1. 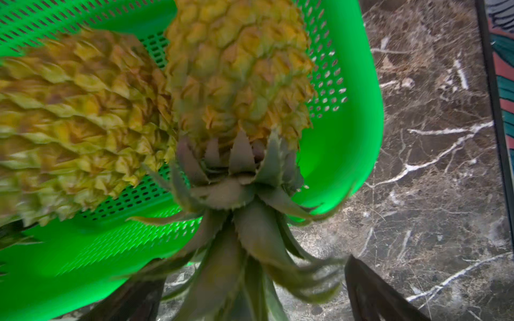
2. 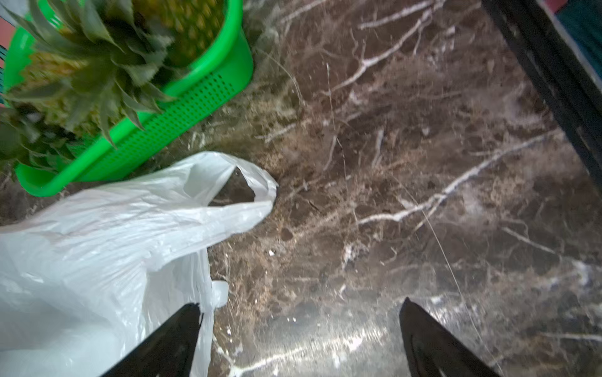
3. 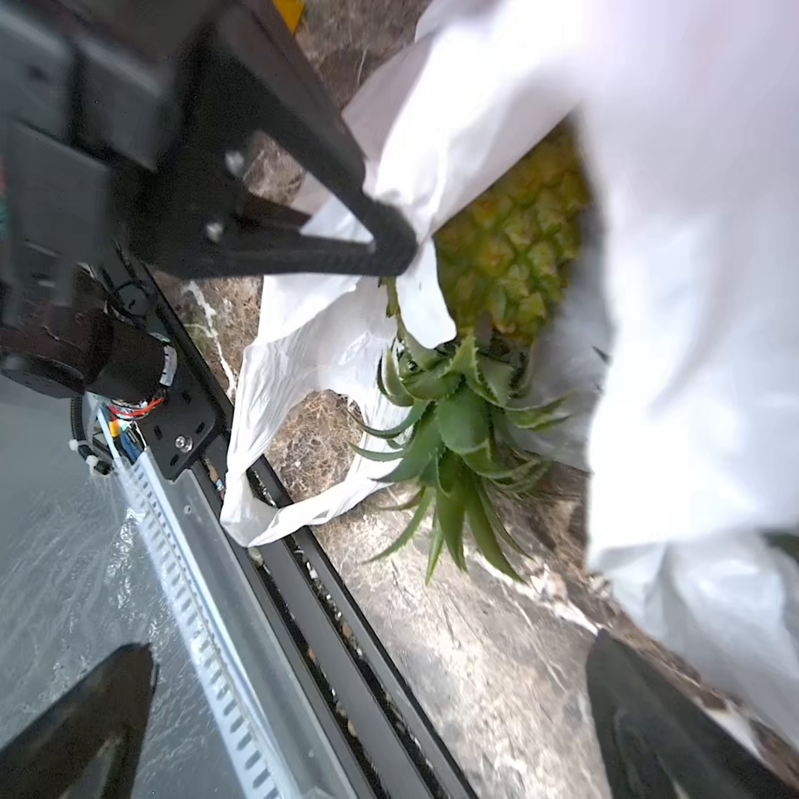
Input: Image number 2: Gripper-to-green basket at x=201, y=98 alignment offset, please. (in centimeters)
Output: 12.3 cm left and 7.0 cm up should do it.
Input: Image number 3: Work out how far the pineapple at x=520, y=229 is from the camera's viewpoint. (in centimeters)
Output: Roughly 17.6 cm.
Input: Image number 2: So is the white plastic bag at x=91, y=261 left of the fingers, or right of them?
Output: left
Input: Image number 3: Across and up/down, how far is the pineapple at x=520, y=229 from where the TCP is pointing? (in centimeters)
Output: The move is 6.0 cm right and 6.9 cm up.
